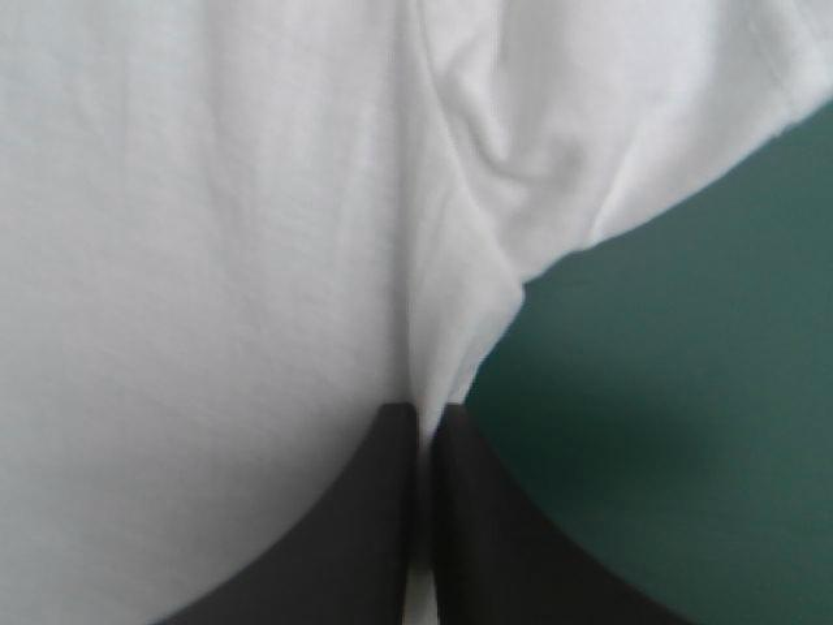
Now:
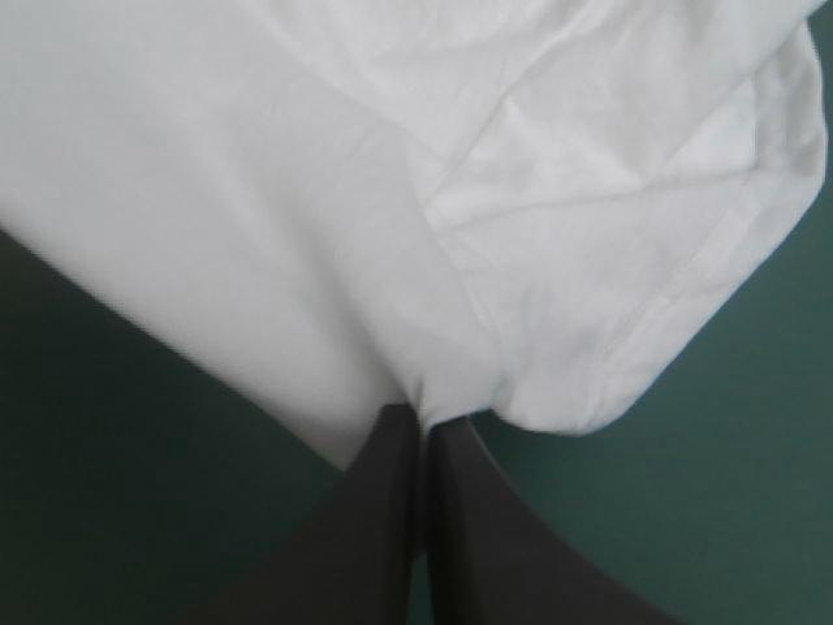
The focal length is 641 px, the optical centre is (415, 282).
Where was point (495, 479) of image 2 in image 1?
on the gripper
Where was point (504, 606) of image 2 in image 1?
on the gripper
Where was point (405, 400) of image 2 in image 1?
moved
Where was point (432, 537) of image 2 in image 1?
on the gripper
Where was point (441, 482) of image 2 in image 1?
on the gripper
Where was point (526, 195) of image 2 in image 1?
out of view
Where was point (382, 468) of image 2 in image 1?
on the gripper
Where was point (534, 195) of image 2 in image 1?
out of view
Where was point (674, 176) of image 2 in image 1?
out of view
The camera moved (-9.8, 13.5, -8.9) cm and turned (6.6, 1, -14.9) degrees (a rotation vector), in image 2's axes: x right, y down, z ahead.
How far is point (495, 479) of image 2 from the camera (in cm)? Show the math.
Same point in image 1: it moves with the camera, so can't triangulate
Depth ≈ 9.1 cm
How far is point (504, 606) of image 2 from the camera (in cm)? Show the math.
Same point in image 1: it moves with the camera, so can't triangulate
Depth ≈ 6.2 cm
